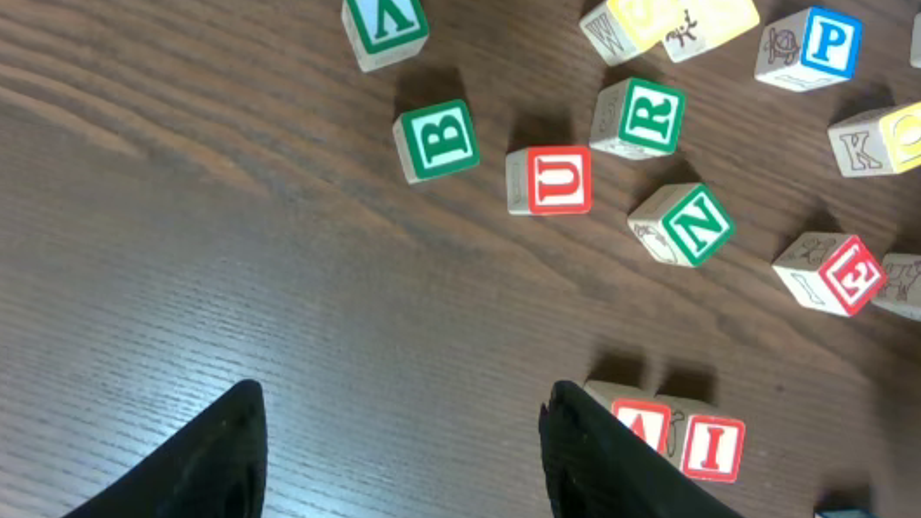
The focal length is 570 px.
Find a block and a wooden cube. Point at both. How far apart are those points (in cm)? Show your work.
Block: pixel (680, 223), depth ≈ 26.2 cm
Wooden cube: pixel (548, 181), depth ≈ 25.4 cm
Difference across the image ≈ 6.7 cm
Depth difference = 26.2 - 25.4 = 0.8 cm
Distance = √(difference across the image² + depth difference²) = √(6.7² + 0.8²) = 6.7 cm
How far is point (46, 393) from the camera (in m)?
0.255
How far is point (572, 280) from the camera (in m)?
0.288
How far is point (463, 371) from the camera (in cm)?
28.1
